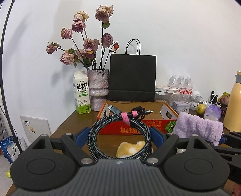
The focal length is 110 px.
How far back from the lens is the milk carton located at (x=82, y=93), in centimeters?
58.0 cm.
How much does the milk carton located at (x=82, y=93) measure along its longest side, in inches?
9.3 in.
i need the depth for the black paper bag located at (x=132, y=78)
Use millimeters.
596 mm.
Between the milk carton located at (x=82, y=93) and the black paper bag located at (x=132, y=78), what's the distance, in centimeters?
28.3 cm.
